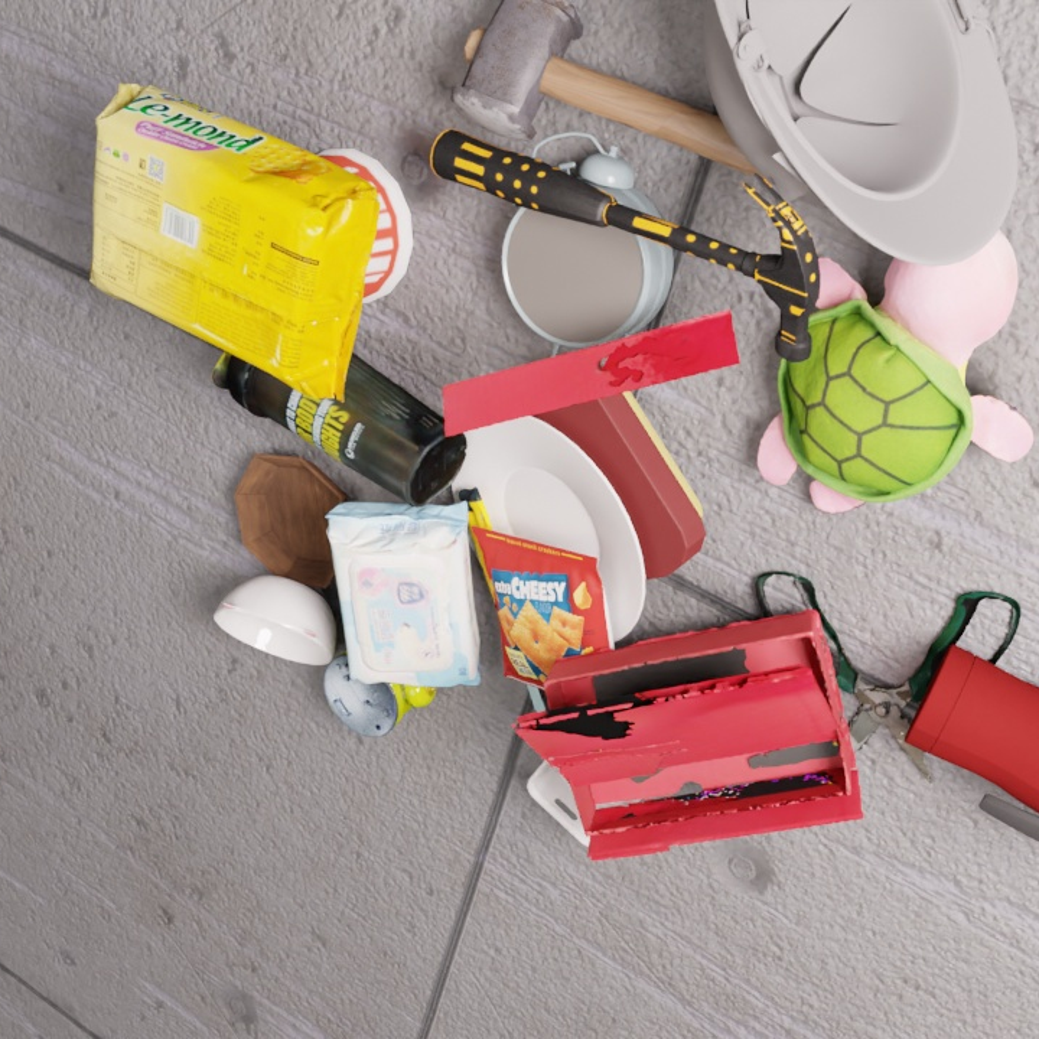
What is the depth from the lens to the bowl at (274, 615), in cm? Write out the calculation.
Edges: (219, 603), (336, 646)
True size parallel to the image plane ≈ 11.4 cm
Apparent size = sqrt((336 - 219)^2 + (646 - 603)^2) = 125 px
Focal length ≈ 1320 px
Depth = focal length * true size / apparent size = 1320 * 11.4 / 125 = 120.4 cm
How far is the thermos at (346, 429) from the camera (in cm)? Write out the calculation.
Edges: (223, 355), (449, 485)
True size parallel to the image plane ≈ 21.3 cm
Apparent size = sqrt((449 - 223)^2 + (485 - 355)^2) = 261 px
Depth = focal length * true size / apparent size = 1320 * 21.3 / 261 = 107.7 cm
